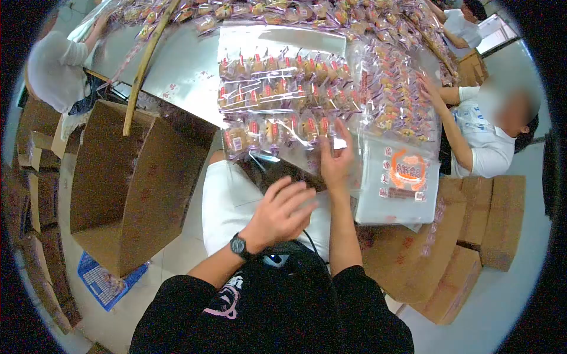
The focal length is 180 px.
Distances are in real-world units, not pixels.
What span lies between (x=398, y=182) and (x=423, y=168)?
0.484 ft

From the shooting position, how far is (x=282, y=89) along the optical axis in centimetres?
37.7

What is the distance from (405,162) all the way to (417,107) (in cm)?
18.5

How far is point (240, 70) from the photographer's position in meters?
0.359

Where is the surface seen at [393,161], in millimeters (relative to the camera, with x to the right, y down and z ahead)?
(345, -40, 472)

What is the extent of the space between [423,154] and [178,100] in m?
0.791

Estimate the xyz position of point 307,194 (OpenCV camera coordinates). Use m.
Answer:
(0.048, 0.034, 0.313)

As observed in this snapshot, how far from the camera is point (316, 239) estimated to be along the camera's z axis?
1.629 feet

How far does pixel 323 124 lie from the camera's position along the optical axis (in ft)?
1.296

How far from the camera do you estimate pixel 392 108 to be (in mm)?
424

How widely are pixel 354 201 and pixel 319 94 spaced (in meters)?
0.287

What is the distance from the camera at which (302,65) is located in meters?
0.384

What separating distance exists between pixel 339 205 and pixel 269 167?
0.595 feet

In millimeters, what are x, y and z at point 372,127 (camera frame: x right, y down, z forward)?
(273, -140, 473)

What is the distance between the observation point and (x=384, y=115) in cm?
41.5

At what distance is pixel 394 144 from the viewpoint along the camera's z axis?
1.544 feet

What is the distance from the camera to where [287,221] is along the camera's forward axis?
0.965 feet

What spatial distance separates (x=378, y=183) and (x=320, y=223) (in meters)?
0.213
